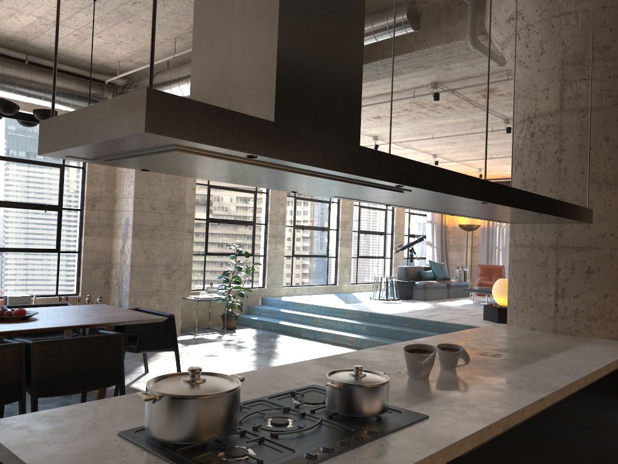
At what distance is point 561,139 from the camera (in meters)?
3.74

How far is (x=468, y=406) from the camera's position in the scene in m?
1.88

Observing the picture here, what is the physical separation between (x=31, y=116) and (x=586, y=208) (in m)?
4.52

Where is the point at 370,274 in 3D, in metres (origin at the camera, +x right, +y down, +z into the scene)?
(1.54, 1.06, 13.31)

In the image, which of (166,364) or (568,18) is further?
(166,364)

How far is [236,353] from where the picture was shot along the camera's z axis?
7279mm

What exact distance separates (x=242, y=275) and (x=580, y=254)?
6535mm

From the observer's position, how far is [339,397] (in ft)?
5.49

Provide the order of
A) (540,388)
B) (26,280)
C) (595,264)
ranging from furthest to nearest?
(26,280) > (595,264) > (540,388)

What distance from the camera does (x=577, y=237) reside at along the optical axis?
3.65 m

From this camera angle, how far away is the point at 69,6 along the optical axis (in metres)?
5.38

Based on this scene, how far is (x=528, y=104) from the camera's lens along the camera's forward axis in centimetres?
398

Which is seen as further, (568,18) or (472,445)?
(568,18)

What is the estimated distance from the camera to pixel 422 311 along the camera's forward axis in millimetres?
9085

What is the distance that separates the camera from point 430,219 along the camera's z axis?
1504 cm

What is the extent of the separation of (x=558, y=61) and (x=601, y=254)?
138 cm

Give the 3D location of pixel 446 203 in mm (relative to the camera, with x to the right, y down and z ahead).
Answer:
(617, -126, 2396)

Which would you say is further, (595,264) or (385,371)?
(595,264)

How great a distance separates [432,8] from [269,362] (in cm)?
447

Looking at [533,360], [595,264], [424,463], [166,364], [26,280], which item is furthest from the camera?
[26,280]

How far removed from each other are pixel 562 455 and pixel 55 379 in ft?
10.9

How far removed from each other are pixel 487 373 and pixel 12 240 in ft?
22.5

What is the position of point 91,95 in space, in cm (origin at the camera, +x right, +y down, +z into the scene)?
(-293, -184, 720)
